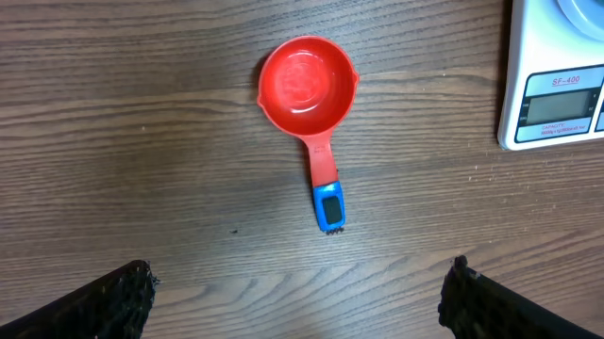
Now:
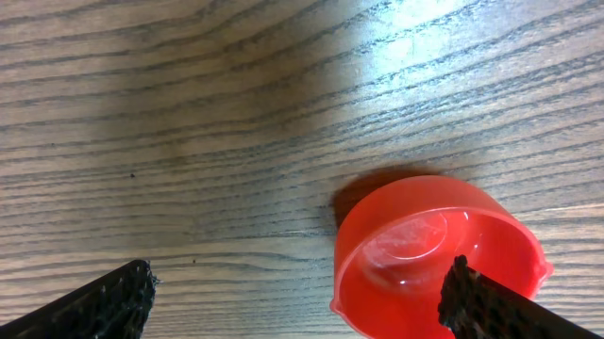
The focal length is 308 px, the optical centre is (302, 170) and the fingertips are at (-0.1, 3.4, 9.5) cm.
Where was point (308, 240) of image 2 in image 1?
[244, 91]
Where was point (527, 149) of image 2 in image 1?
[355, 38]
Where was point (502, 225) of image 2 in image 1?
[338, 56]
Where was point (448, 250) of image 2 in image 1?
[322, 94]
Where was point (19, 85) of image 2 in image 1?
out of view
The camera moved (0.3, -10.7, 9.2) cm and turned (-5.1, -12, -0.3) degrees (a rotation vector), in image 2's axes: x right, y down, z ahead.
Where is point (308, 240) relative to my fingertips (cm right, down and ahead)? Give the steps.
Match in image 1: (244, 91)
Lens distortion: small
With the camera's turn undone = (244, 91) rotated by (5.1, 12, 0.3) degrees = (309, 62)
Shift in y = 62 - 240 = -178 px
Pixels from centre = 62 - 170 = -108 px
Depth = (focal length * move down - pixels from centre * move ahead) / shift = (308 * (-10.7) - (-108) * 9.2) / (-178) = (-3295.6 - (-993.6)) / (-178) = -2302 / (-178) = 12.9 cm
Right of the camera = (x - centre x) * depth / focal length = (308 - 302) * 12.9 / 308 = 0.3 cm
Down from the camera = (y - centre y) * depth / focal length = (240 - 170) * 12.9 / 308 = 2.9 cm
From the fingertips = (right, down, depth) - fingertips = (0.3, 2.9, 12.9) - (-0.1, 3.4, 9.5) = (0.4, -0.5, 3.4) cm
Would closing now pinch that exact spot? no
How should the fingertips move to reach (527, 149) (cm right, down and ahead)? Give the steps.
Match in image 1: (355, 38)
Lens distortion: small
With the camera's turn undone = (355, 38) rotated by (5.1, 12, 0.3) degrees = (430, -5)
Shift in y = -5 - 149 = -154 px
Pixels from centre = -5 - 170 = -175 px
Depth = (focal length * move down - pixels from centre * move ahead) / shift = (308 * (-10.7) - (-175) * 9.2) / (-154) = (-3295.6 - (-1610)) / (-154) = -1685.6 / (-154) = 10.9 cm
Right of the camera = (x - centre x) * depth / focal length = (527 - 302) * 10.9 / 308 = 8.0 cm
Down from the camera = (y - centre y) * depth / focal length = (149 - 170) * 10.9 / 308 = -0.7 cm
From the fingertips = (right, down, depth) - fingertips = (8.0, -0.7, 10.9) - (-0.1, 3.4, 9.5) = (8.1, -4.1, 1.4) cm
Would closing now pinch that exact spot? no
